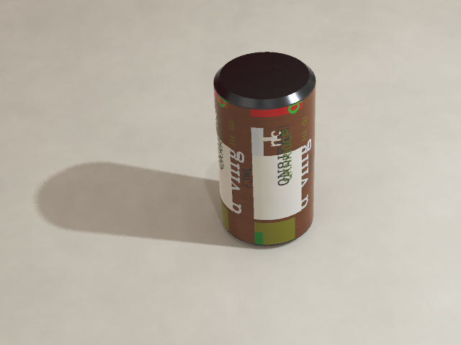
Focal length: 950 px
Comparing the surface at x=418, y=102 and the surface at x=275, y=213, the smaller distance from the camera belongs to the surface at x=275, y=213.
The can at x=266, y=146 lies at roughly 60 cm from the camera.
The surface at x=267, y=44 is at a depth of 88 cm.
